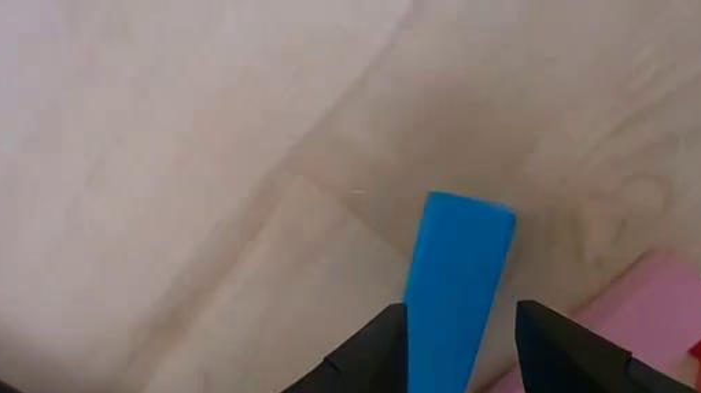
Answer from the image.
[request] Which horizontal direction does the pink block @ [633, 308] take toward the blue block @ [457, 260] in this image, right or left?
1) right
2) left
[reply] 2)
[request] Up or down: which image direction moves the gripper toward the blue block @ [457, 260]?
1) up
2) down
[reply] 1)
